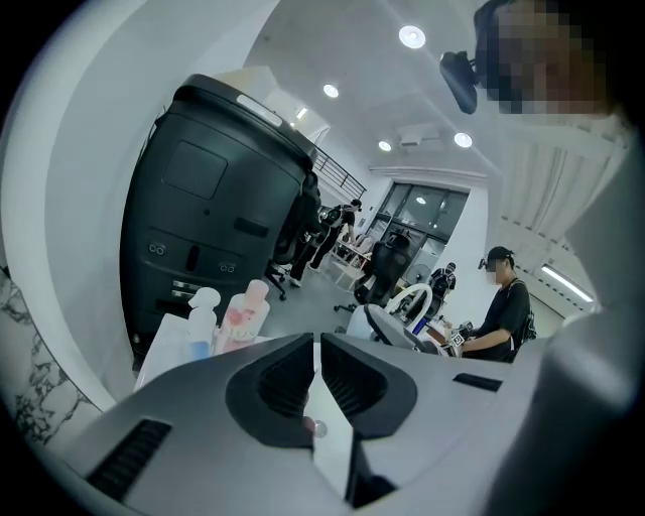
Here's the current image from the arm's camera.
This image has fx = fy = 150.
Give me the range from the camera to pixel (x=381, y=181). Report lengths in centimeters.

Measured from the camera, pixel (x=381, y=181) is 603.0 centimeters away.

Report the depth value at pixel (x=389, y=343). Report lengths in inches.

Looking through the camera, pixel (x=389, y=343) is about 6.1 inches away.

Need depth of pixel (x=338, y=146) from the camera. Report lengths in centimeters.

Pixel (x=338, y=146) sits 521.4 centimeters from the camera.

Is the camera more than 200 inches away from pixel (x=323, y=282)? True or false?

False.

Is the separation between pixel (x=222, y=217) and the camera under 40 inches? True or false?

True.

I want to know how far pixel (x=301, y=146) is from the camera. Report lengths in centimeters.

Pixel (x=301, y=146) appears at a camera distance of 37.0 centimeters.

